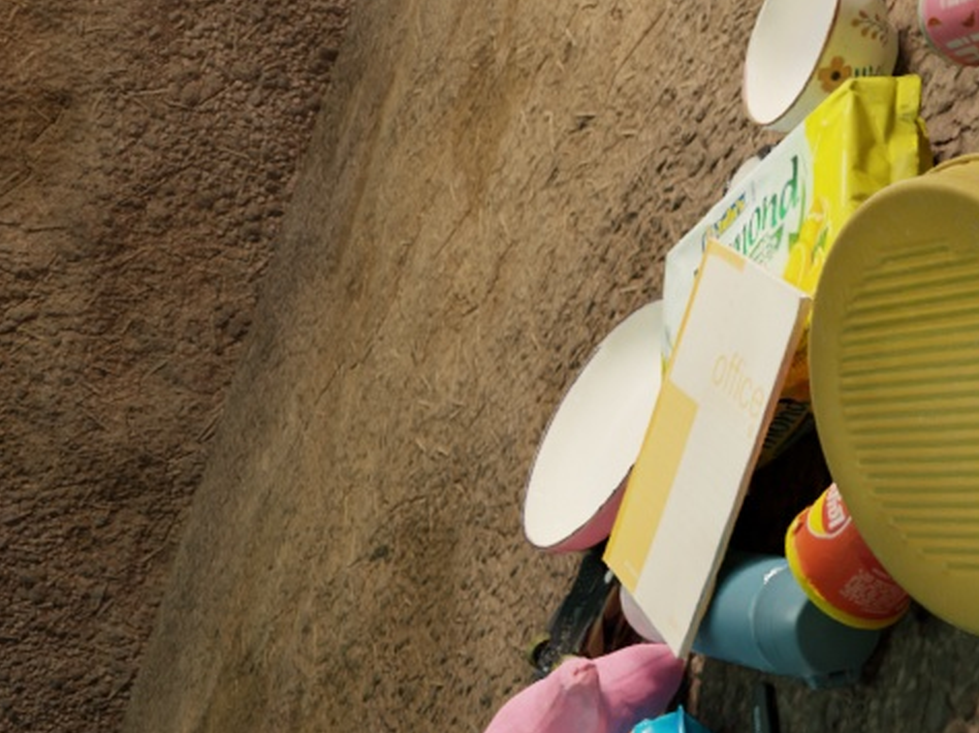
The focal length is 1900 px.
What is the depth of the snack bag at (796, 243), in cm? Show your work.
Edges: (920, 106), (760, 455)
Real size across the view: about 21.8 cm
Size in pixels = sqrt((920 - 760)^2 + (455 - 106)^2) = 384 px
Distance = focal length * real size / size in pixels = 1900 * 21.8 / 384 = 107.9 cm
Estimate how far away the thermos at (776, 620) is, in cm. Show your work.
Edges: (713, 594), (869, 661)
Real size across the view: about 9.3 cm
Size in pixels = sqrt((869 - 713)^2 + (661 - 594)^2) = 170 px
Distance = focal length * real size / size in pixels = 1900 * 9.3 / 170 = 103.9 cm
